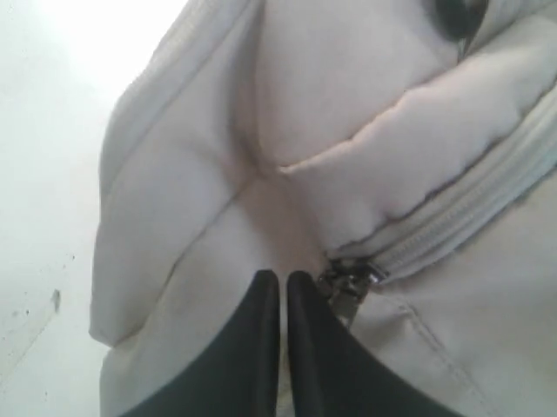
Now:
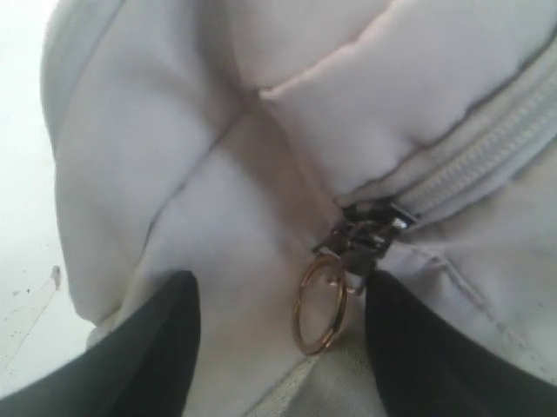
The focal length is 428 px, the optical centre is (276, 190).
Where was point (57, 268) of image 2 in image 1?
[57, 291]
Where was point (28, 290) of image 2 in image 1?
[27, 312]
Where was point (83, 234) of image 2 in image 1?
[118, 267]
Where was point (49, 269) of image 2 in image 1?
[49, 293]
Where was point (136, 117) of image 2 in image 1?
[179, 177]
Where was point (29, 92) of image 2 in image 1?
[42, 123]
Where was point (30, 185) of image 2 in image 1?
[37, 211]
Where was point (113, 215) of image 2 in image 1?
[148, 253]
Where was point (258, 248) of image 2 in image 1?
hidden
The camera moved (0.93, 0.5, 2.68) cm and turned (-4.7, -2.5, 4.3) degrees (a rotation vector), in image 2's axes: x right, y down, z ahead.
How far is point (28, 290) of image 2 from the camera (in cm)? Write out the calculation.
In image 1: (27, 312)
Lens distortion: small
Without the rotation = (27, 312) rotated by (4.7, 2.5, -4.3) degrees = (64, 289)
Shift in x = 64 - 28 = 36 px
Pixels from centre = 64 - 276 = -212 px
Depth = (focal length · move right - pixels from centre · move ahead) / shift = (428 · 0.93 - (-212) · 2.68) / 36 = (398.04 - (-568.16)) / 36 = 966.2 / 36 = 26.8 cm
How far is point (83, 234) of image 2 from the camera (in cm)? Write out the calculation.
In image 1: (118, 267)
Lens distortion: small
Without the rotation = (118, 267) rotated by (4.7, 2.5, -4.3) degrees = (145, 241)
Shift in x = 145 - 83 = 62 px
Pixels from centre = 145 - 276 = -131 px
Depth = (focal length · move right - pixels from centre · move ahead) / shift = (428 · 0.93 - (-131) · 2.68) / 62 = (398.04 - (-351.08)) / 62 = 749.12 / 62 = 12.1 cm
